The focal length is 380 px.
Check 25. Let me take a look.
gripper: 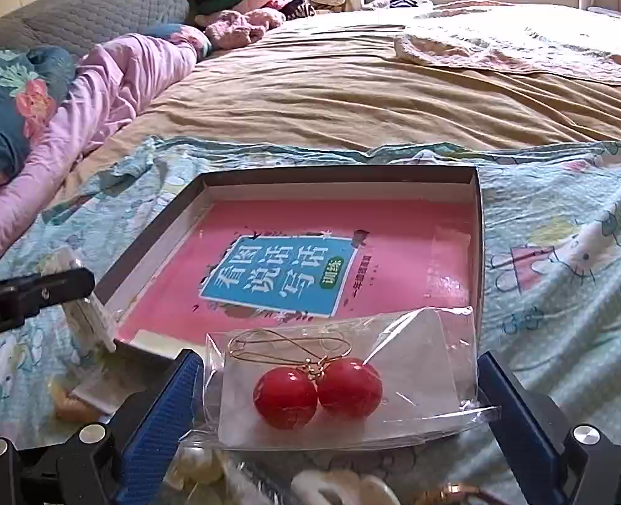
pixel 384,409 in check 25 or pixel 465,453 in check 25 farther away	pixel 465,453 in check 25
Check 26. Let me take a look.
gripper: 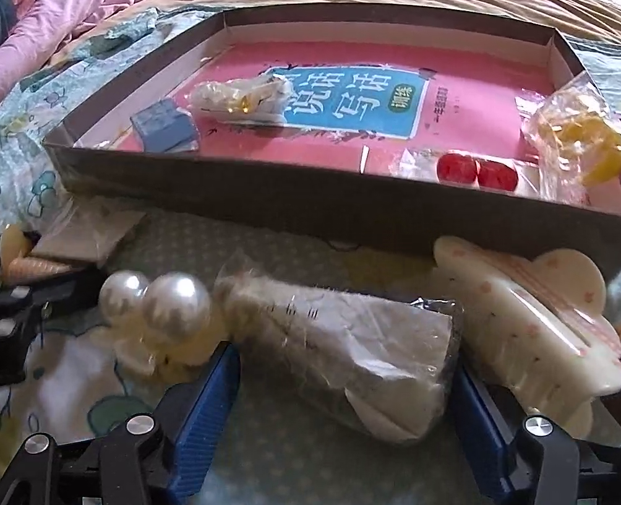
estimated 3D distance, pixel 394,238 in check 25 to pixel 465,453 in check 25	18.5 cm
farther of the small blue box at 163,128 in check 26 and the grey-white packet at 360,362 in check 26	the small blue box
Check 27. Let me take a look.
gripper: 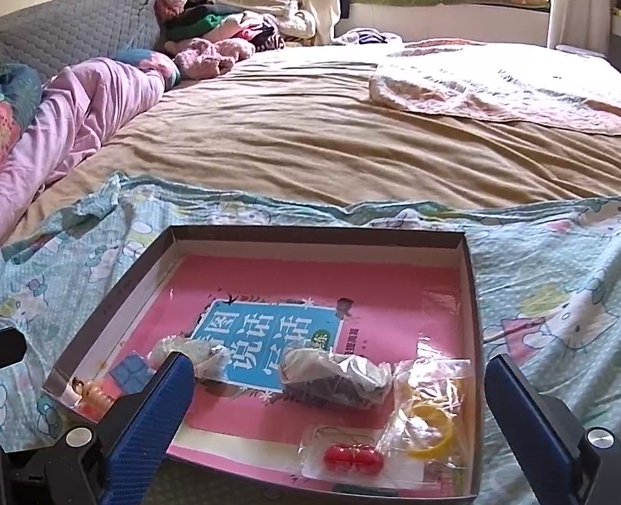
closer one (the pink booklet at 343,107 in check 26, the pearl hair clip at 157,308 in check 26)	the pearl hair clip
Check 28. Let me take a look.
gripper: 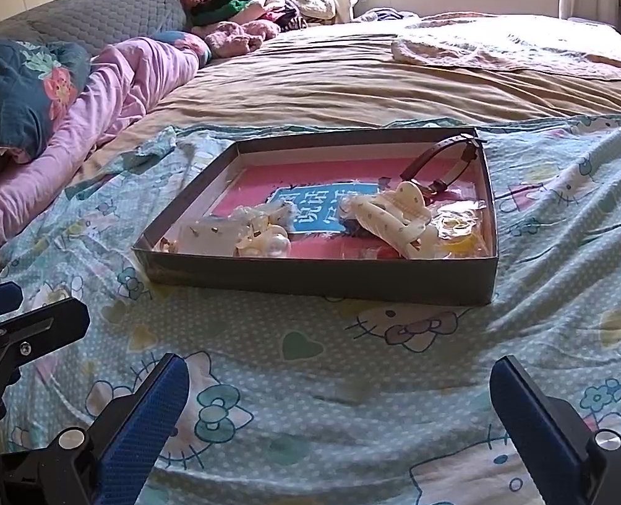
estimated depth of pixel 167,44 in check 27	180.2 cm
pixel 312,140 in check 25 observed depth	50.8 cm
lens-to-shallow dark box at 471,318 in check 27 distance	24.5 cm
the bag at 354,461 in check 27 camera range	18.4 cm
